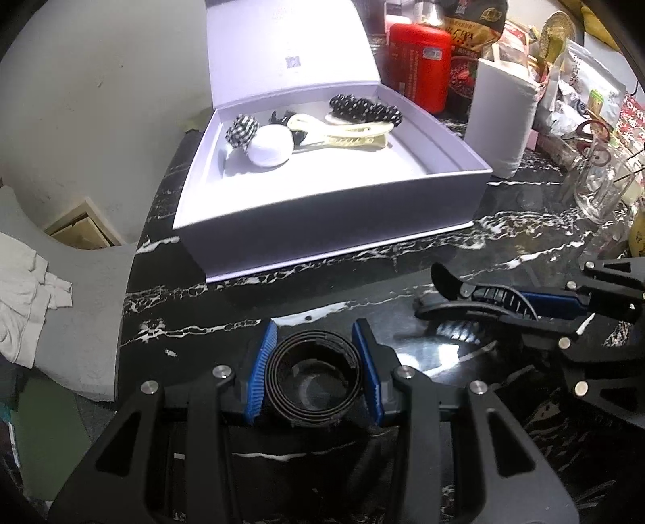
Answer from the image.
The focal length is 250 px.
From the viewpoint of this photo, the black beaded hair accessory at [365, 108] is 9.0 in away.
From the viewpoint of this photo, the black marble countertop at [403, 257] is 6.8 in away.
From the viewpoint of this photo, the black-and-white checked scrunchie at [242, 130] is 8.1 in away.
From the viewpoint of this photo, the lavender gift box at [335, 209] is 5.7 in away.
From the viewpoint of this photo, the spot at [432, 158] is 8.3 in away.
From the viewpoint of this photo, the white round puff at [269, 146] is 8.8 in away.
